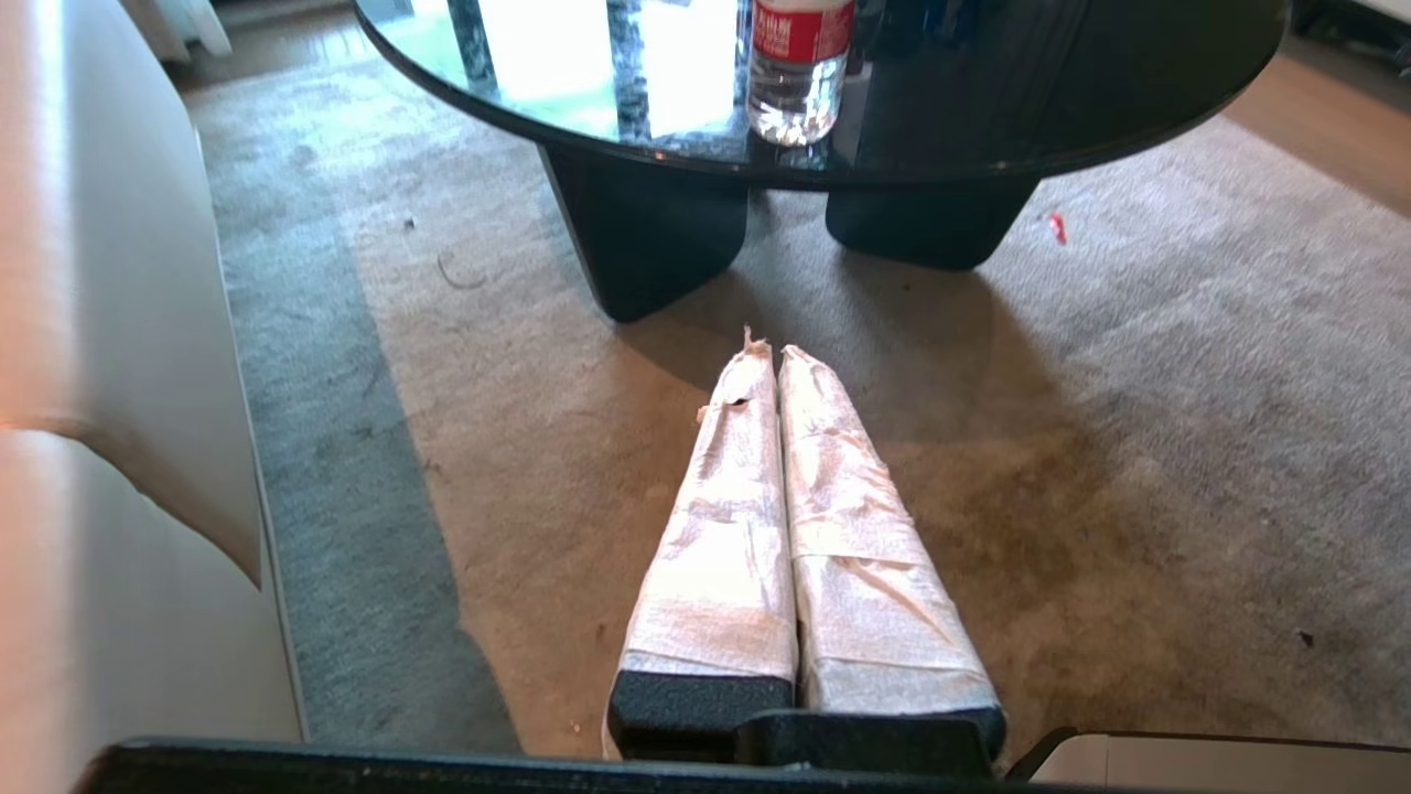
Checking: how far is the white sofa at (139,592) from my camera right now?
37 cm
